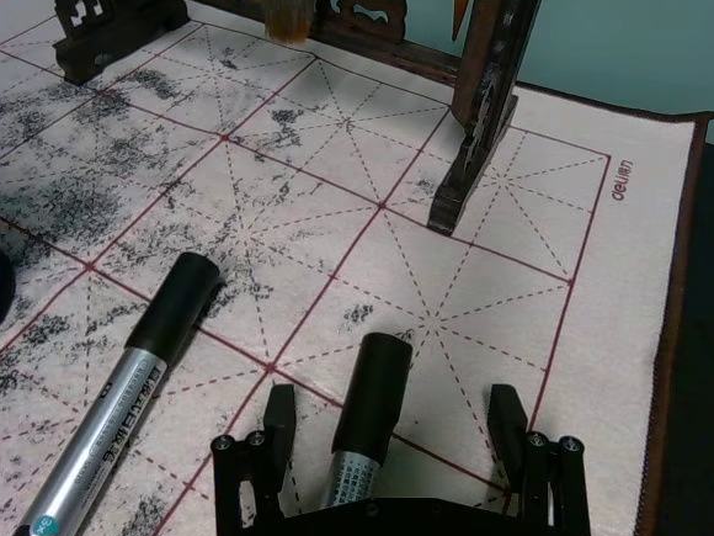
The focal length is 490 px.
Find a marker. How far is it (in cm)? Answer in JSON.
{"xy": [54, 518], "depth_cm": 14.5}
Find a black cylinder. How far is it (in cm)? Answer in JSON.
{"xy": [374, 394], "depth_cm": 17.0}
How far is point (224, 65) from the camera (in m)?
0.319
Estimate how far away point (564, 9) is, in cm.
28.7
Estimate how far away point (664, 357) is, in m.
0.194
